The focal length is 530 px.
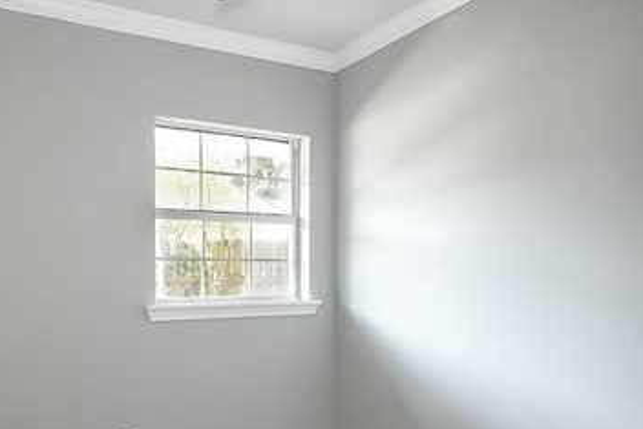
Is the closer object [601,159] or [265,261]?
[601,159]

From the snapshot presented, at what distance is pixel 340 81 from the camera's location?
3.15m

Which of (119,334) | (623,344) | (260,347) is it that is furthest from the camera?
(260,347)

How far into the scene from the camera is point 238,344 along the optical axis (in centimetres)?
265

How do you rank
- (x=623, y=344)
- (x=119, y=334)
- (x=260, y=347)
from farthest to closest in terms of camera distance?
(x=260, y=347), (x=119, y=334), (x=623, y=344)

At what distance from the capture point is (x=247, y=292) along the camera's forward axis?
112 inches

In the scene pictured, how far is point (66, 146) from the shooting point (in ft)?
7.38

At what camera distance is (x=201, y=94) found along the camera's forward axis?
268 centimetres

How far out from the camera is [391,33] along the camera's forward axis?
111 inches

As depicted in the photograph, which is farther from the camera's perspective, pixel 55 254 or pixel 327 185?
pixel 327 185

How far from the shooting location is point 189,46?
2.66 metres

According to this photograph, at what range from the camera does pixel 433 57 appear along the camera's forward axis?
2603mm

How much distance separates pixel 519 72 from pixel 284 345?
1661 mm

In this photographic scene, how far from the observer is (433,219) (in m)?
2.54

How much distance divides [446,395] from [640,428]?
2.45 feet

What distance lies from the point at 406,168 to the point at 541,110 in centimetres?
68

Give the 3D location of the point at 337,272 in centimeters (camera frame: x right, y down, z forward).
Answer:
(7, 34, 306)

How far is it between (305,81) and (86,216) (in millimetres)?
1450

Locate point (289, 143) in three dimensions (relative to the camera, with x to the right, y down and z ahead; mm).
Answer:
(-203, -396, 3091)

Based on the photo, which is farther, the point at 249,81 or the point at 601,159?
the point at 249,81

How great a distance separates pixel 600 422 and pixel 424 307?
0.83 m

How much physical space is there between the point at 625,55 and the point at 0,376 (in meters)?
2.59

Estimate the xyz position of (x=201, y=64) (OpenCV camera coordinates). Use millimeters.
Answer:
(-619, -748, 2694)
